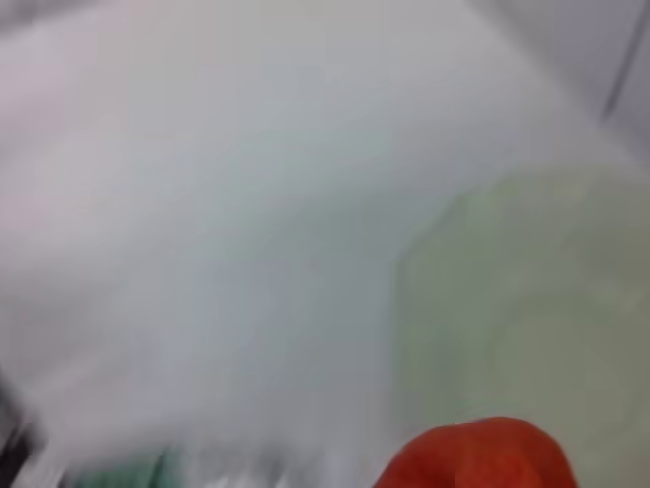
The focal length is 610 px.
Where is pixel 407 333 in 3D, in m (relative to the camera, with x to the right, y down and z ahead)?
(0.048, 0.055, 0.385)

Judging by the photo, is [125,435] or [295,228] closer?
[125,435]

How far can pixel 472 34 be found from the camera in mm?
530

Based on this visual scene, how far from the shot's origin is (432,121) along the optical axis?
0.480 metres

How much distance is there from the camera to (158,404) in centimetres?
37.5

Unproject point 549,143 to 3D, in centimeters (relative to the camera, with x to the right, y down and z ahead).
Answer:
(15.9, -7.4, 45.2)

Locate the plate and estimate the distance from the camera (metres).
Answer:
[528, 316], 0.377 metres

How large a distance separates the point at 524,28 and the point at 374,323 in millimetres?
305

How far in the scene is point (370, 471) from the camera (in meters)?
0.342

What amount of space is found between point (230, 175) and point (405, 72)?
17.1cm

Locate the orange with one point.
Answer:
(477,455)

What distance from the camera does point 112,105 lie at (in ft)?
1.729

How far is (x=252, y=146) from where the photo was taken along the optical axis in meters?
0.485

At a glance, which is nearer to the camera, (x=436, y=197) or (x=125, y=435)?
(x=125, y=435)

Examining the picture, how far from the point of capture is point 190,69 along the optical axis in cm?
54.3

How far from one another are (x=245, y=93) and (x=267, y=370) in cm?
25.0

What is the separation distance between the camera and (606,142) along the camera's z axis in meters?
0.442

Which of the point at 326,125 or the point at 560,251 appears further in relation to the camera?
the point at 326,125

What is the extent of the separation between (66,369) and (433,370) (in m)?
0.230
